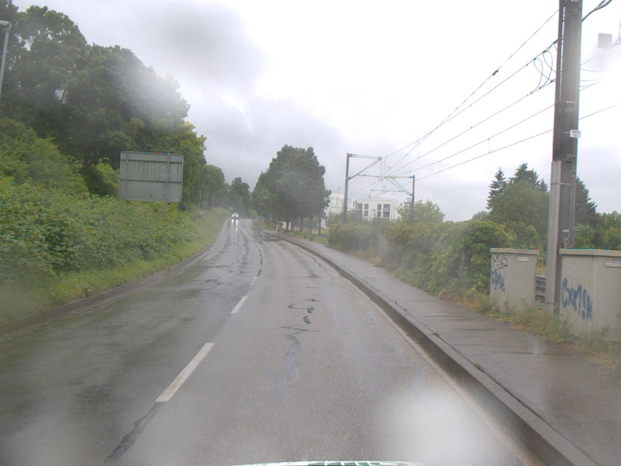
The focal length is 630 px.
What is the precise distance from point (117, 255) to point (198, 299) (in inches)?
180

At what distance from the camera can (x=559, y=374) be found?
6220mm

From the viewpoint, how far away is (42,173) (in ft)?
108

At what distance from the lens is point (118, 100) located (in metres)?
50.8

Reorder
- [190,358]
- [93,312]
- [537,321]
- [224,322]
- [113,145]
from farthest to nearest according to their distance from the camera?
[113,145] > [93,312] > [224,322] > [537,321] > [190,358]

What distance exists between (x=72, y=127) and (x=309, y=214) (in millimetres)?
39346

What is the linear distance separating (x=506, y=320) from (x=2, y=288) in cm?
845

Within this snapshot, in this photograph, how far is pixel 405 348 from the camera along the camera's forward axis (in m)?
8.36

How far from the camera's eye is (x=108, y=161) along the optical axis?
51.6 metres

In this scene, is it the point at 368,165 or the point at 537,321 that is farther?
the point at 368,165

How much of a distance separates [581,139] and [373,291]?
6.66 m

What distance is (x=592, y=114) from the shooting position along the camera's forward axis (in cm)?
856

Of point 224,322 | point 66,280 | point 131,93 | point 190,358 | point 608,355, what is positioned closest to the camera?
point 608,355

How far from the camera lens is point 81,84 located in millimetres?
40944

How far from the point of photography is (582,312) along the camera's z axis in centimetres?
784

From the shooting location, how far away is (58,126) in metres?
42.5

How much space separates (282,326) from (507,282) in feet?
12.9

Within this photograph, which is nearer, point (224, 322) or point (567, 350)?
point (567, 350)

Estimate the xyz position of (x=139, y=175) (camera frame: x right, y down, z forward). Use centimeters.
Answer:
(-896, -289, 3314)

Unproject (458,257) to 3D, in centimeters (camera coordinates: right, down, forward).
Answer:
(332, 53, 1403)

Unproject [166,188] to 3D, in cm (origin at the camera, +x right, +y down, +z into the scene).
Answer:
(-756, -222, 3312)

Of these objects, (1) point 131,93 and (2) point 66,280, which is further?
(1) point 131,93

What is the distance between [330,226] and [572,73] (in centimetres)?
3536
